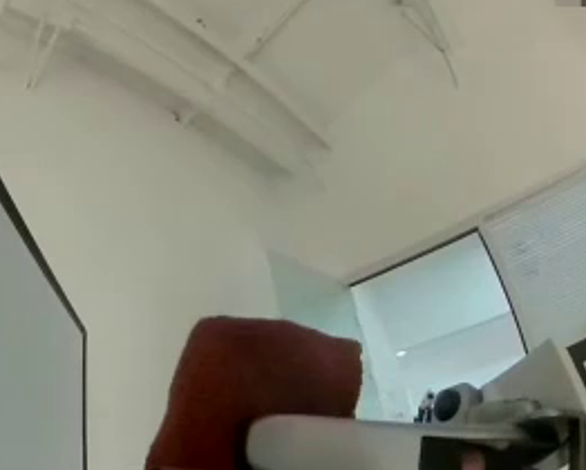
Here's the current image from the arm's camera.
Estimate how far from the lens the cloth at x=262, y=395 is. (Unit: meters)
around 0.12 meters
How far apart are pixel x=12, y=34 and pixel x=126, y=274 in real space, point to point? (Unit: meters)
around 1.53 meters
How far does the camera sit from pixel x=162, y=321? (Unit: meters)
around 1.17 meters
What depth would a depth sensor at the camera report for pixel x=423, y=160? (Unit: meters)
around 2.37 meters
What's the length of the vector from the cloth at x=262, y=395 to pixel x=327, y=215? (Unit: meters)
around 2.50 meters
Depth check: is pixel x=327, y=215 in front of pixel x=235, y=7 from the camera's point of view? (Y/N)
N
